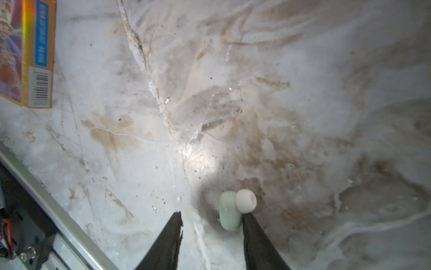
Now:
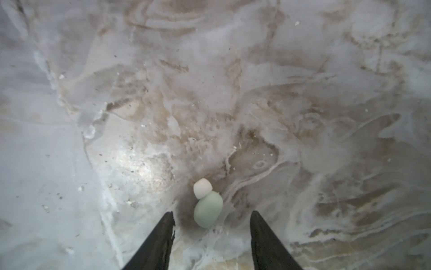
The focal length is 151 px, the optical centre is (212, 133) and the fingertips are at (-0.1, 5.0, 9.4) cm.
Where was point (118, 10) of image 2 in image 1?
[215, 31]
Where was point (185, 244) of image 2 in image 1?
out of view
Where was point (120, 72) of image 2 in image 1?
[215, 93]
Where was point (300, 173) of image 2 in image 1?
out of view
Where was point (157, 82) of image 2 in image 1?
[252, 102]
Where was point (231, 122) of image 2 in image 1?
[346, 149]
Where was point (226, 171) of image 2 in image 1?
[334, 209]
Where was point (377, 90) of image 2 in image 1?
out of view
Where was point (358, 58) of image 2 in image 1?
out of view
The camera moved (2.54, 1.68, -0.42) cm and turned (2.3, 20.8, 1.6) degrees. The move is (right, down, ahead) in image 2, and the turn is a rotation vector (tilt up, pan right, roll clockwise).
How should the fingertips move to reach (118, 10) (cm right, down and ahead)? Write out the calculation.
Same point in image 1: (215, 31)
Lens distortion: small
Corrected for the turn = (215, 31) rotated by (-2.3, -20.8, -1.6) degrees = (156, 34)
Parallax in x = 156 − 118 = 38 px
Pixels from centre = 156 − 212 = -56 px
Depth = (focal length × move right − pixels from centre × move ahead) ÷ parallax = (151 × 2.54 − (-56) × (-0.42)) ÷ 38 = (383.54 − 23.52) ÷ 38 = 360.02 ÷ 38 = 9.5 cm
Right of the camera ≈ -5.9 cm
Down from the camera ≈ -7.2 cm
From the fingertips = (right, down, depth) − fingertips = (-5.9, -7.2, 9.5) − (-0.1, 5.0, 9.4) = (-5.8, -12.2, 0.1) cm
If I closed now, would that point be between the fingertips? no
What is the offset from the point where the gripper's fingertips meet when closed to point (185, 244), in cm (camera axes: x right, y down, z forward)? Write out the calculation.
Same point in image 1: out of view, so can't triangulate
Depth by eye ≈ 10.7 cm
Right of the camera ≈ -1.9 cm
Down from the camera ≈ 7.3 cm
From the fingertips = (right, down, depth) − fingertips = (-1.9, 7.3, 10.7) − (-0.1, 5.0, 9.4) = (-1.8, 2.3, 1.3) cm
If I closed now, would that point be between the fingertips? no
